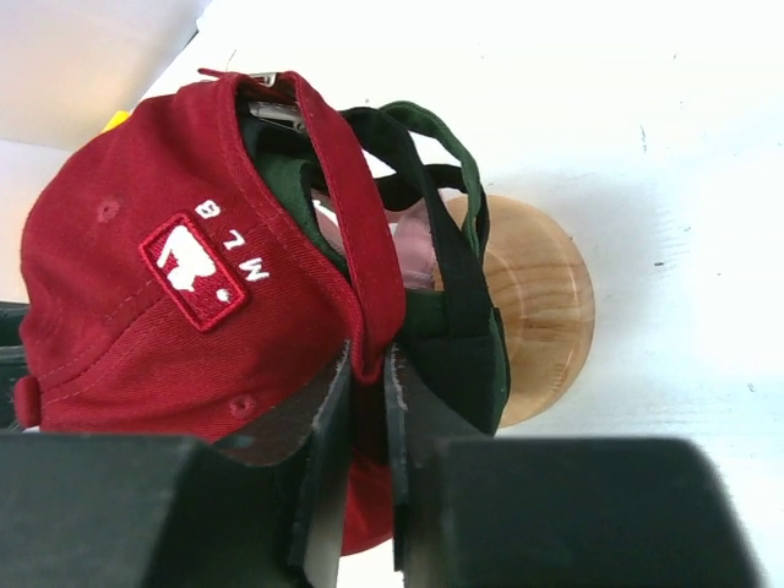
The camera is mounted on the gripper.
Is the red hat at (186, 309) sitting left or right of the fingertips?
Left
